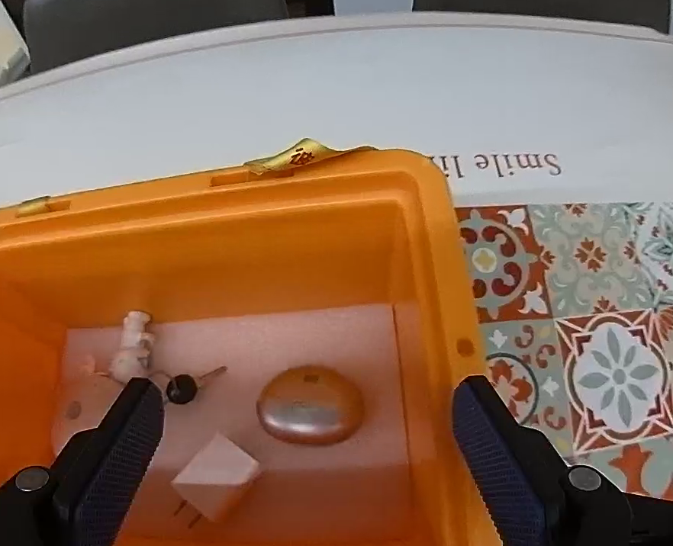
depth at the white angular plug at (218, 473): 25.2cm
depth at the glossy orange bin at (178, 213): 22.1cm
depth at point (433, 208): 19.7cm
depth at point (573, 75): 44.2cm
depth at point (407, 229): 21.2cm
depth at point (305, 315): 32.0cm
